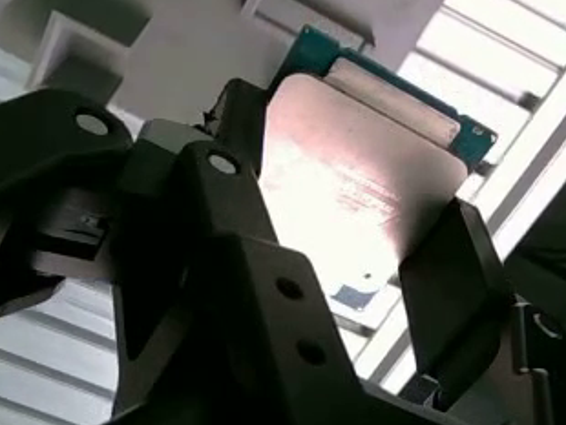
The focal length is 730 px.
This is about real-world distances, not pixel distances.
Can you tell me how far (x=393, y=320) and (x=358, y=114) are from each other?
0.288 m

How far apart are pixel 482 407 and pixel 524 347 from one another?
0.036ft

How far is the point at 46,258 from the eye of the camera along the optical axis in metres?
0.104

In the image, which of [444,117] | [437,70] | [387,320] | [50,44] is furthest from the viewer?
[387,320]

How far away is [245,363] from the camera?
0.076 m

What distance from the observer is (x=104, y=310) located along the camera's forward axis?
42.0 centimetres

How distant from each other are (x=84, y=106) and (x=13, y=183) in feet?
0.080

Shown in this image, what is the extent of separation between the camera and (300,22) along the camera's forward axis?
1.016 feet

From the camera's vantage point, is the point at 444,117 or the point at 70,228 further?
the point at 444,117

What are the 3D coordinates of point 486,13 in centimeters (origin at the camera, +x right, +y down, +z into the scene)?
(9.0, -8.8, 32.0)

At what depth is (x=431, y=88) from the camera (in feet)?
1.116

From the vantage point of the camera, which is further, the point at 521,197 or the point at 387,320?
the point at 387,320

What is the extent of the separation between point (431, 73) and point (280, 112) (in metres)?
0.214

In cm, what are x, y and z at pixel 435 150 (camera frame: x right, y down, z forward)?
(3.0, -1.2, 14.2)

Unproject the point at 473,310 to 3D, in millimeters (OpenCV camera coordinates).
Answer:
(34, 17, 127)

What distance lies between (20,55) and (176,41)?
0.074 metres

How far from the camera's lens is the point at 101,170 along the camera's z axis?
0.337 feet

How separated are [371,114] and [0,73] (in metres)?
0.263

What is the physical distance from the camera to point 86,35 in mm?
290

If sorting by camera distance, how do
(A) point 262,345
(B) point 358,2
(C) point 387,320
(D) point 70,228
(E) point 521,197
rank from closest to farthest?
(A) point 262,345 < (D) point 70,228 < (B) point 358,2 < (E) point 521,197 < (C) point 387,320

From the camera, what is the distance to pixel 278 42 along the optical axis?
0.326 metres

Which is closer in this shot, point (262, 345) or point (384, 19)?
point (262, 345)

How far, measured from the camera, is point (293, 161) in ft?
0.472
